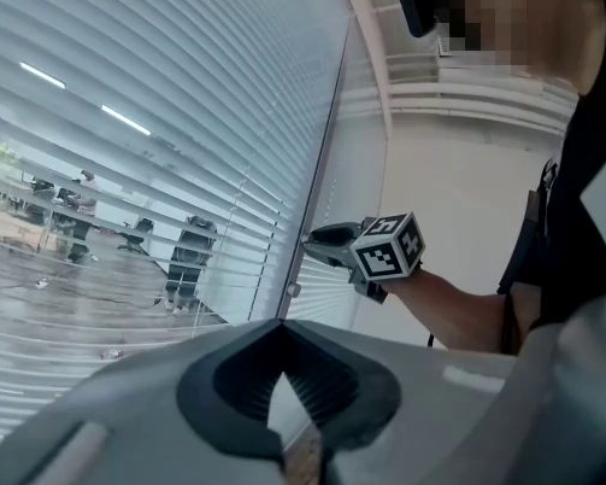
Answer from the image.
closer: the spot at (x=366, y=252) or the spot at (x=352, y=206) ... The spot at (x=366, y=252).
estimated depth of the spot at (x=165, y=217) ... 0.17 metres.
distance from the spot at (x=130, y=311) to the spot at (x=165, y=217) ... 0.11 metres.
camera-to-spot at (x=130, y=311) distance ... 0.14 metres.
